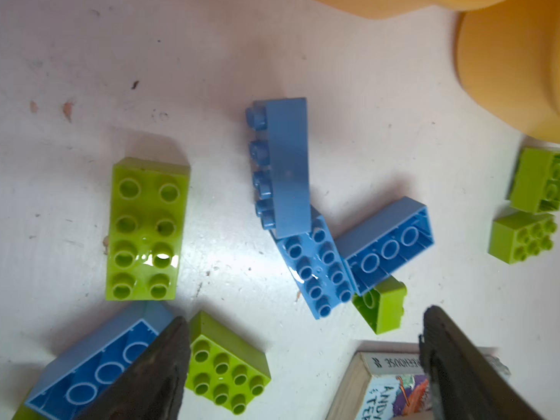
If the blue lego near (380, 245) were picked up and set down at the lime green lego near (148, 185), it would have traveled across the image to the left.
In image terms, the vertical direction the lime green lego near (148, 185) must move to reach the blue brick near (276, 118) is up.
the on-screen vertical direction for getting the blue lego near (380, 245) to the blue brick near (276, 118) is up
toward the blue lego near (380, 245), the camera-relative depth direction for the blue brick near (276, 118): farther
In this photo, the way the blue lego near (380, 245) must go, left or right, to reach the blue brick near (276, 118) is left.
